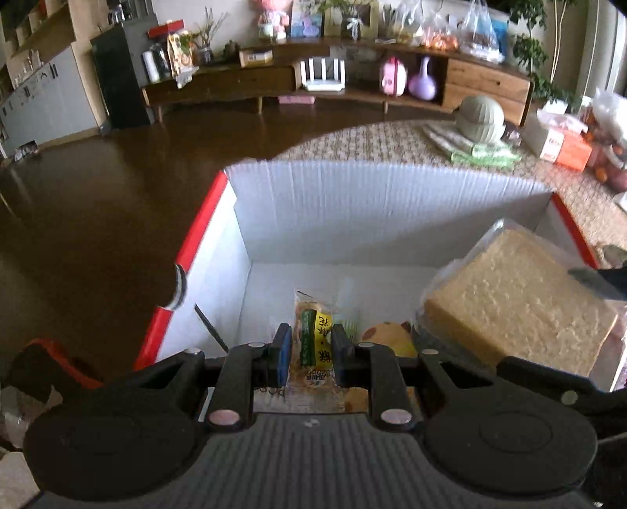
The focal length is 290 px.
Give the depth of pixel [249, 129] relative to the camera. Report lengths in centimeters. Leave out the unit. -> 160.5
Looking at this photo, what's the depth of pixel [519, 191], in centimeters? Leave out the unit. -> 18.7
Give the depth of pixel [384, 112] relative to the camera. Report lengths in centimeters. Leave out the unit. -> 157.7
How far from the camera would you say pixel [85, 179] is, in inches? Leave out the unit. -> 60.4
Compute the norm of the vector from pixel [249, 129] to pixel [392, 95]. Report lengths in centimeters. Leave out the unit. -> 86.1
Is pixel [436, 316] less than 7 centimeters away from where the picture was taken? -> no
